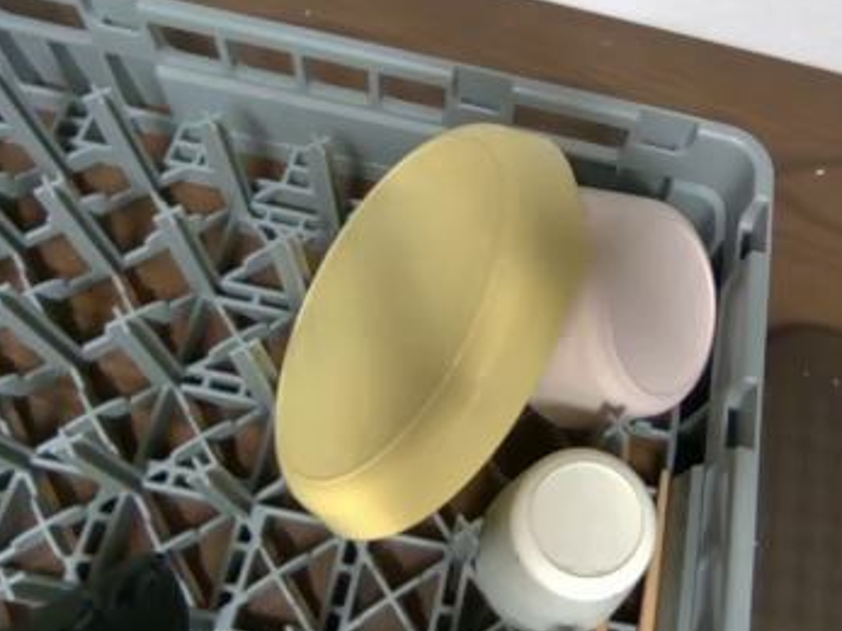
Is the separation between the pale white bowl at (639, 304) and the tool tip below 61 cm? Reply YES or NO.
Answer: YES.
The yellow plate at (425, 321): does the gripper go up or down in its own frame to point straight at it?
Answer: For pointing at the yellow plate at (425, 321), the required vertical shift in gripper coordinates is down.
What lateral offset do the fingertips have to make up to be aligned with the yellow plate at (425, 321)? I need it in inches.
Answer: Just about 1.4 in left.
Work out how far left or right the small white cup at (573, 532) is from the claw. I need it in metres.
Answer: Roughly 0.019 m right for the small white cup at (573, 532).
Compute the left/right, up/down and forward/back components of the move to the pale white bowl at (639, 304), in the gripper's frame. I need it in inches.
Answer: The hand-frame displacement from the fingertips to the pale white bowl at (639, 304) is 2.0 in right, 3.1 in down and 9.5 in forward.
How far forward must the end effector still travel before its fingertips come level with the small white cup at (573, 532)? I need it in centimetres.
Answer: 15.9 cm more.
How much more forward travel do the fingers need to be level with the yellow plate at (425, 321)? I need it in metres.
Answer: That'd be 0.185 m.
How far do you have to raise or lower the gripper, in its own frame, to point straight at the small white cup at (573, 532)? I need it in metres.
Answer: The gripper's vertical error to the small white cup at (573, 532), expressed in its own frame, is 0.134 m down.
